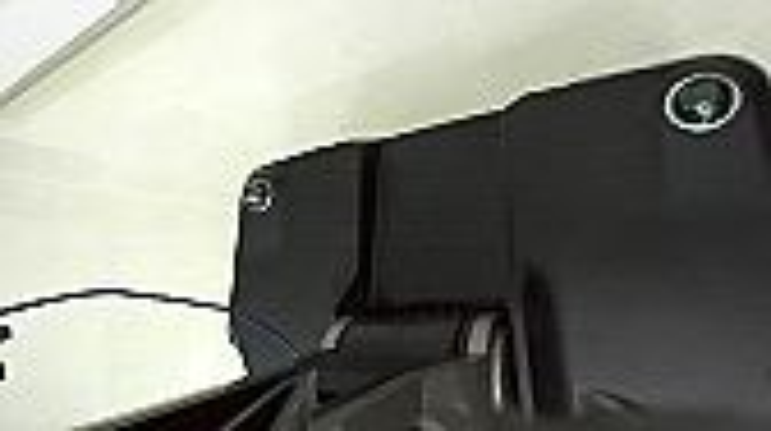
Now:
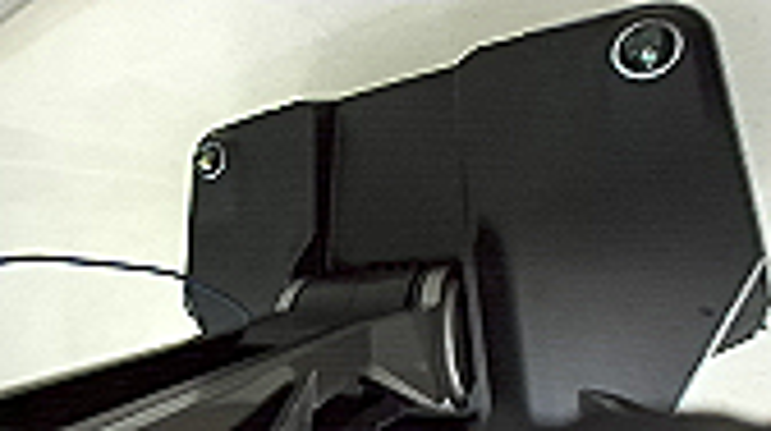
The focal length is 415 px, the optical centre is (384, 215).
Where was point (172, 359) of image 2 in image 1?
[237, 404]
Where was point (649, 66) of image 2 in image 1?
[705, 120]
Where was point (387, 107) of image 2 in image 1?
[432, 149]
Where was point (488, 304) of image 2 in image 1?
[536, 354]
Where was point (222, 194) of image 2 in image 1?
[268, 229]
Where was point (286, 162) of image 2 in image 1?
[333, 200]
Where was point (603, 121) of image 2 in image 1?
[656, 172]
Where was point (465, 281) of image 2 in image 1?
[513, 327]
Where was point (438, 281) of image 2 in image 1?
[484, 332]
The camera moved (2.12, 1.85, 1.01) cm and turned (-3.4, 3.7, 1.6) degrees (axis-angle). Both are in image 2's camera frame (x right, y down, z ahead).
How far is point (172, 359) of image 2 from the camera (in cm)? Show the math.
Same point in image 1: (237, 404)
Lens distortion: small
With the camera's turn undone = (237, 404) rotated by (3.4, -3.7, -1.6) degrees = (215, 384)
Disparity in x = 215 − 172 = 43 px
Pixels from centre = 215 − 384 = -169 px
Depth = (focal length × move right − pixels from centre × move ahead) ÷ disparity = (415 × 2.12 − (-169) × 1.01) ÷ 43 = (879.8 − (-170.69)) ÷ 43 = 1050.49 ÷ 43 = 24.4 cm
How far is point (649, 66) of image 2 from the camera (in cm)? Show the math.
Same point in image 1: (705, 120)
Lens distortion: small
With the camera's turn undone = (705, 120) rotated by (3.4, -3.7, -1.6) degrees = (666, 90)
Disparity in y = 90 − 66 = 24 px
Pixels from centre = 90 − 215 = -125 px
Depth = (focal length × move down − pixels from centre × move ahead) ÷ disparity = (415 × 1.85 − (-125) × 1.01) ÷ 24 = (767.75 − (-126.25)) ÷ 24 = 894 ÷ 24 = 37.2 cm
